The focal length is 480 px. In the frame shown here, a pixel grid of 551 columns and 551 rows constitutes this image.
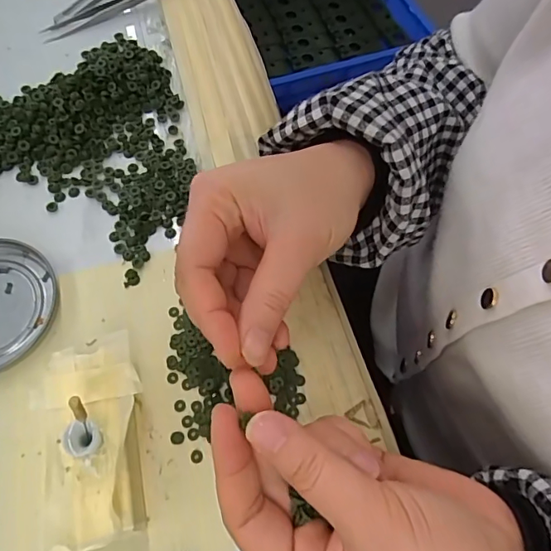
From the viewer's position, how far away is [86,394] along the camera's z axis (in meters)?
0.225

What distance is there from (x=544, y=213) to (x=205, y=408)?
0.615 ft

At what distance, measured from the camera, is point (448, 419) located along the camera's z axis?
324 millimetres

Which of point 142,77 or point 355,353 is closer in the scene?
point 355,353

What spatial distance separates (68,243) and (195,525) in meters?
0.172

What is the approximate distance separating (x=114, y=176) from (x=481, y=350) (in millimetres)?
241

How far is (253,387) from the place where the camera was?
20.2 cm

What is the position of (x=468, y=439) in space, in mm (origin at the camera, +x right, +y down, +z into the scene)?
(116, 98, 307)

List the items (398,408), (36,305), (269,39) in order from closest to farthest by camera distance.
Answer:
(36,305) → (398,408) → (269,39)

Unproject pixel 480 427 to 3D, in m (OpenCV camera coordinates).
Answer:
(0.117, 0.086, 0.292)

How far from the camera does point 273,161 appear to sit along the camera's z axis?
23.2 centimetres

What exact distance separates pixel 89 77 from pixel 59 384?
0.215 metres

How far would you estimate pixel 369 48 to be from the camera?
1.007m

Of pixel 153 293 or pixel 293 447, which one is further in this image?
pixel 153 293

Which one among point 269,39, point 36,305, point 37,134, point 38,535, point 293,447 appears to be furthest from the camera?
point 269,39

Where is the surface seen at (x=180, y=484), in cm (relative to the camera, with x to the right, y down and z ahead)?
(-4.8, 10.2, 24.6)

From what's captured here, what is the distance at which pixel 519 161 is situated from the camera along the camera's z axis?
0.222 metres

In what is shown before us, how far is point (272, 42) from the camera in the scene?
3.268ft

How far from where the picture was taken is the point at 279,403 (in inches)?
10.29

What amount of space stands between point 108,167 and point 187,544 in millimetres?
223

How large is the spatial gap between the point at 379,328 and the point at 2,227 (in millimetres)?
307

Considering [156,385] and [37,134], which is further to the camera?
[37,134]

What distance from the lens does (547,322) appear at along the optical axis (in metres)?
0.214
